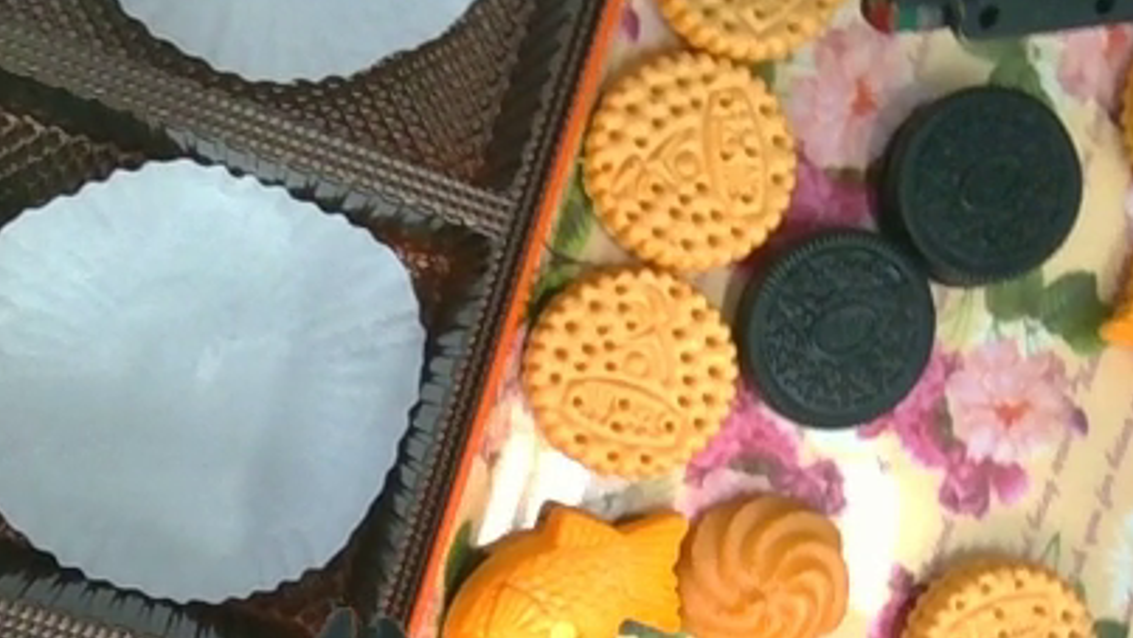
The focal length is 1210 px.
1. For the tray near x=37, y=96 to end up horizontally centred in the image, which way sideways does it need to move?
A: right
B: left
A
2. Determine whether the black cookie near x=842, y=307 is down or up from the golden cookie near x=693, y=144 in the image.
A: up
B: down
B
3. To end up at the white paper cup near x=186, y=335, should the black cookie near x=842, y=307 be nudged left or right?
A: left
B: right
A
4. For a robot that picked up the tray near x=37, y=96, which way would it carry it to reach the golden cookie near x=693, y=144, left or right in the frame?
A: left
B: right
B
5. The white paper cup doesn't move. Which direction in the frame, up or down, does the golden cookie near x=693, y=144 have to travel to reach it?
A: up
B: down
B
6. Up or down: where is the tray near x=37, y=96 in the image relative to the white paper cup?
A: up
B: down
A
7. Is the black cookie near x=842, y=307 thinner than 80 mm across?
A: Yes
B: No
A
